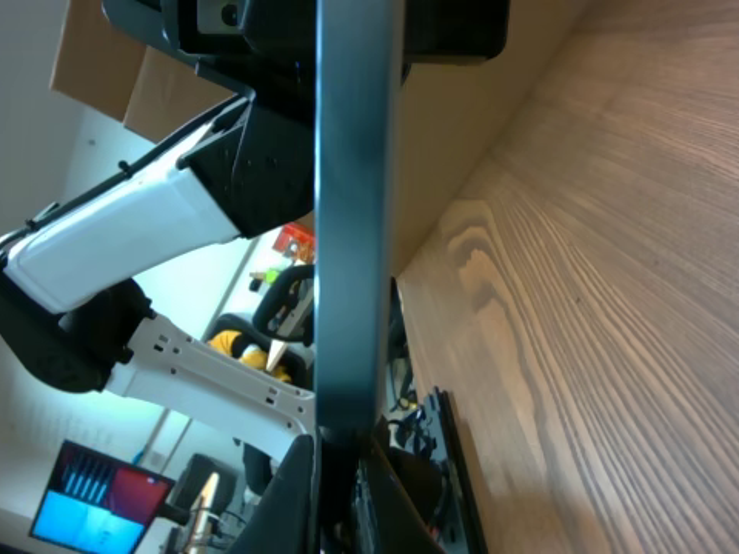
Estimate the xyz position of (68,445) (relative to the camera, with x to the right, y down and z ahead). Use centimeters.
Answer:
(-85.4, 47.9, 135.5)

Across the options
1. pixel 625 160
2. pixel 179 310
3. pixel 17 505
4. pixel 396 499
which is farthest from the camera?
pixel 17 505

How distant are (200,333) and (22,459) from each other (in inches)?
62.32

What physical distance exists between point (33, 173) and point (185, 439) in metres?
1.78

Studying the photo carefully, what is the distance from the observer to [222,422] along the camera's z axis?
416 millimetres

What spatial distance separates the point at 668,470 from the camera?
1.117 ft

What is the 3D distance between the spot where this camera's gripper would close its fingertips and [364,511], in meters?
0.03

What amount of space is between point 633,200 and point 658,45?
21.4 centimetres

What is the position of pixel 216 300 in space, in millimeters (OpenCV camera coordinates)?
(-833, 129, 2663)

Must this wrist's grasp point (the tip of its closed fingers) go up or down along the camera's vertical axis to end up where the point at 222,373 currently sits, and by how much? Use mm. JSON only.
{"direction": "down", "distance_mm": 47}

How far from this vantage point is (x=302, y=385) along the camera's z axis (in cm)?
232.3

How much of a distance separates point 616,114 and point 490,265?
0.23m

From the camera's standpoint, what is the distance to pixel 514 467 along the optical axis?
0.47m

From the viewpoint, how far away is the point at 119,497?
4.665ft

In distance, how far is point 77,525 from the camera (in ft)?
4.80

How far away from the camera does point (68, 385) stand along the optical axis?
36.2 cm

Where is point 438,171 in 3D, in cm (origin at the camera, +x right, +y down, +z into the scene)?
(12.0, -18.7, 89.3)

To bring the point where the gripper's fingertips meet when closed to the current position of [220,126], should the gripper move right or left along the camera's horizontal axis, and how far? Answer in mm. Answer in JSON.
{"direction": "left", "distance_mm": 70}

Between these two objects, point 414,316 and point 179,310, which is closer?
point 414,316

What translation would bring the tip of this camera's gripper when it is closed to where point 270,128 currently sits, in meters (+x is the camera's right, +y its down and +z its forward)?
(-0.040, -0.103, 0.132)

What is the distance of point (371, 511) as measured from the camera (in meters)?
0.06

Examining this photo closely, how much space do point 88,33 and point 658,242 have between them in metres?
0.93

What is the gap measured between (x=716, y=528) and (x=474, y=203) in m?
0.59

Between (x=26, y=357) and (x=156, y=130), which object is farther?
(x=156, y=130)

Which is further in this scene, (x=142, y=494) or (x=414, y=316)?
(x=142, y=494)

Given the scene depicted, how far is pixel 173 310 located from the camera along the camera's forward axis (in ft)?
8.74

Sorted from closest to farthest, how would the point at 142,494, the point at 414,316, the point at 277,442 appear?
the point at 277,442 → the point at 414,316 → the point at 142,494
